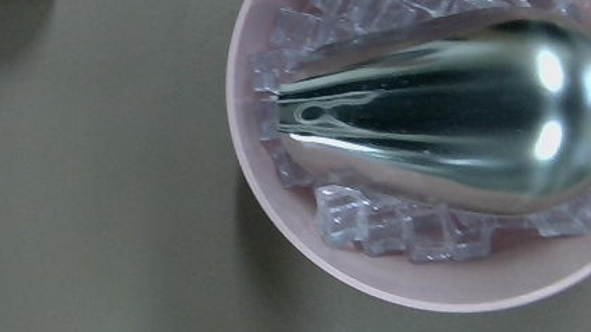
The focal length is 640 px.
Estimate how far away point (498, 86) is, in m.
0.27
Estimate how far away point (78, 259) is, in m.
0.40
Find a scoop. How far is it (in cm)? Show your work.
Location: (501, 110)
Endpoints: (479, 11), (479, 210)
Span in the image = 210 - 11 = 199 px
True span ≈ 8.8 cm
Depth = focal length · true span / span in the image = 640 · 8.8 / 199 = 28.3 cm
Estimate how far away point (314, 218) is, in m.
0.32
